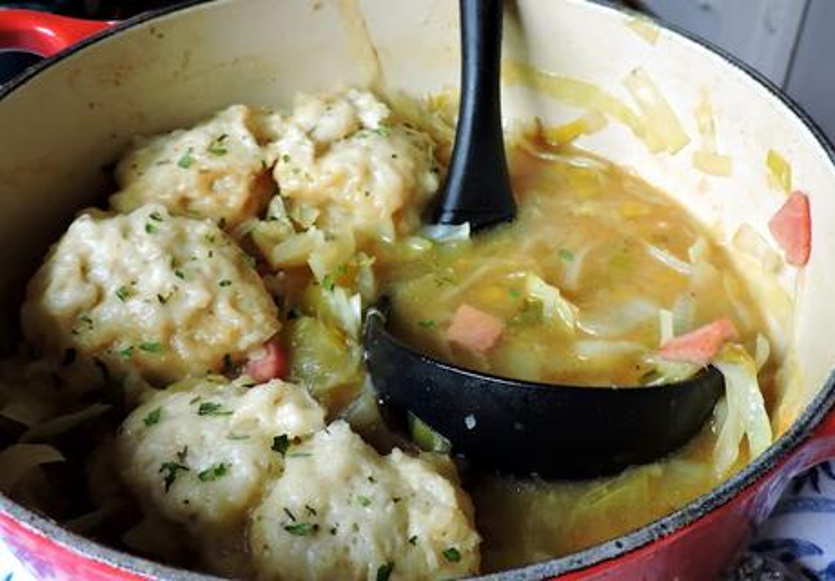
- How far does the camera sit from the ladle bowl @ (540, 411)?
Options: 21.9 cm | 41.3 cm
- 41.3 cm
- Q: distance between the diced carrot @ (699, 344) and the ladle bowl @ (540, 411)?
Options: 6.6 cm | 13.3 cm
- 6.6 cm
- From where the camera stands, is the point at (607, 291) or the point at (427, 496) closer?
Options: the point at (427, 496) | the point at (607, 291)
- the point at (427, 496)
